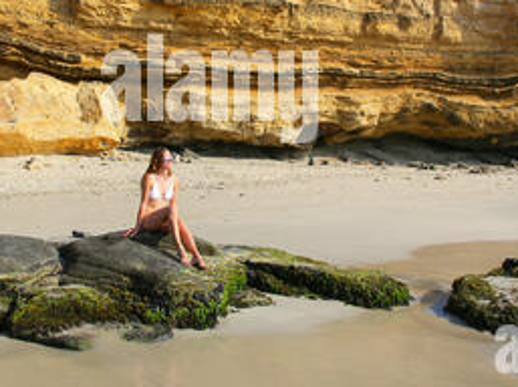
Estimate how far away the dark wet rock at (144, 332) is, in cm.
346.7
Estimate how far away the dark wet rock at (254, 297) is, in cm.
415.4
